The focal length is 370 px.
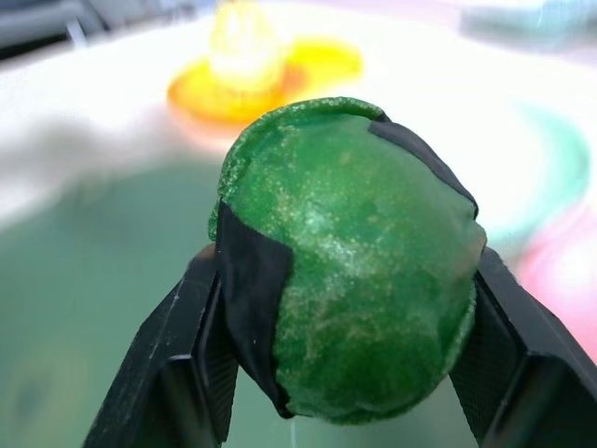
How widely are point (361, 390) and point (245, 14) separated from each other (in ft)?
1.036

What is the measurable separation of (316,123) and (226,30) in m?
0.275

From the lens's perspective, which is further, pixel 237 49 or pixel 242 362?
pixel 237 49

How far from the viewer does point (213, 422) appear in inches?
2.63

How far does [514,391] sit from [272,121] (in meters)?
0.064

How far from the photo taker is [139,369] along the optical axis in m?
0.059

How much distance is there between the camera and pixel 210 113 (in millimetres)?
350

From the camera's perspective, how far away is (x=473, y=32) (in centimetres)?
45.1

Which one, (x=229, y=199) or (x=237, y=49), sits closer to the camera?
(x=229, y=199)

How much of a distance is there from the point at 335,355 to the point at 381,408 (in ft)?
0.043

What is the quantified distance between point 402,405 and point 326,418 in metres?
0.013

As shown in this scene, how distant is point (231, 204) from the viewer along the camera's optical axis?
6.7 centimetres

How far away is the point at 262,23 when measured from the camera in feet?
1.004

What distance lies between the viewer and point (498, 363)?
0.209 feet

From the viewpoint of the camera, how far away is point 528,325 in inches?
2.43

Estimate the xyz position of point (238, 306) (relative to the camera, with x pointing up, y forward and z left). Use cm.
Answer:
(-1.5, 6.5, 1.0)

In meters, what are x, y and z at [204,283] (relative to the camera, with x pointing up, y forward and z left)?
(-0.011, 0.070, 0.017)

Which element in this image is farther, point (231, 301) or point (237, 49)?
point (237, 49)

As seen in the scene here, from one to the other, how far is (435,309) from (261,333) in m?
0.029

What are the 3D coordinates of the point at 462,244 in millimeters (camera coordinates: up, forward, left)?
(-4, 64, -29)

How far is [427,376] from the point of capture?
0.060 meters
